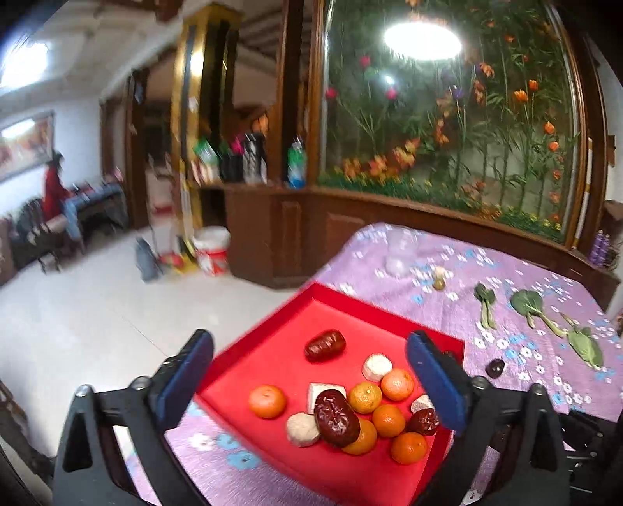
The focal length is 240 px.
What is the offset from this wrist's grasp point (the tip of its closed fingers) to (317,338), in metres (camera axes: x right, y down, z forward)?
(0.008, 0.051, 0.132)

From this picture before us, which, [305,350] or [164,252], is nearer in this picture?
[305,350]

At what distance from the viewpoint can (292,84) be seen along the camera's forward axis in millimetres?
1328

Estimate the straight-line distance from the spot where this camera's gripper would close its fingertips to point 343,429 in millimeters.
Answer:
93

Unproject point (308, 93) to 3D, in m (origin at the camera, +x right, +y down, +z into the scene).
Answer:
(-0.014, -1.070, 1.245)

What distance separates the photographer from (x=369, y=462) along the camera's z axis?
0.498 ft

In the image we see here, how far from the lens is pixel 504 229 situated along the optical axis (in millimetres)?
1029

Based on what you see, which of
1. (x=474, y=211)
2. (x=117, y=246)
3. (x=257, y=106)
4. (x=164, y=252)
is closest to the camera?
(x=474, y=211)

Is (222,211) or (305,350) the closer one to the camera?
(305,350)

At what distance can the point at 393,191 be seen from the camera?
1.326m

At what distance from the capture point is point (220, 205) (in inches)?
80.25

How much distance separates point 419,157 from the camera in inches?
46.91

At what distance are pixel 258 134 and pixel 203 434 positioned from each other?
1.880m

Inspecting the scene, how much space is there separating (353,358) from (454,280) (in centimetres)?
33.0

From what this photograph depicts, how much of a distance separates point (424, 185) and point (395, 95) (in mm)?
576

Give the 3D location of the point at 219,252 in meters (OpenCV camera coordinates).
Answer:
(-0.716, -0.081, 1.782)

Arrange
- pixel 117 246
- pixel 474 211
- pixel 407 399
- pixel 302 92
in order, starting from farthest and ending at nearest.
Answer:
pixel 117 246
pixel 302 92
pixel 474 211
pixel 407 399

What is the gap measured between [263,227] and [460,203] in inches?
49.45

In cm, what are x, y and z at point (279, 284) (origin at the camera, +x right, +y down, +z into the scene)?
(-22.5, 15.9, 171.9)

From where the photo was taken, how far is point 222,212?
208.8 cm

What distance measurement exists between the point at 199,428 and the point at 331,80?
168.5cm

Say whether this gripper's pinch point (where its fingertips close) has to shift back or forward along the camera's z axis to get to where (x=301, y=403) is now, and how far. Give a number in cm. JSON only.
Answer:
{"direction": "forward", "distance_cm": 8.0}

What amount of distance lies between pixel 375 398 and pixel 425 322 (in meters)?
0.191

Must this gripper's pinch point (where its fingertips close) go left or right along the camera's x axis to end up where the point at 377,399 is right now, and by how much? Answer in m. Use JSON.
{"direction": "right", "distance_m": 0.064}

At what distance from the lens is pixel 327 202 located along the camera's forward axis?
4.836 feet

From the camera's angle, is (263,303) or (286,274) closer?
(263,303)

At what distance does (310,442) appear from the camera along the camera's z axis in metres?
0.158
